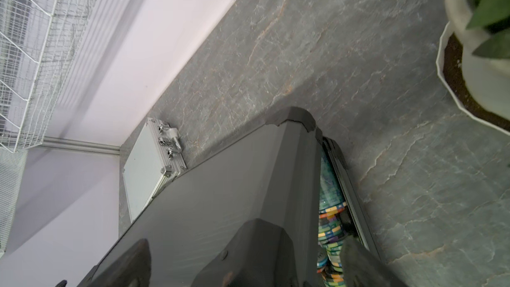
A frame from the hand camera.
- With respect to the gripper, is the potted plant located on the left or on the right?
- right
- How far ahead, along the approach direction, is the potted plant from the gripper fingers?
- 3.4 centimetres
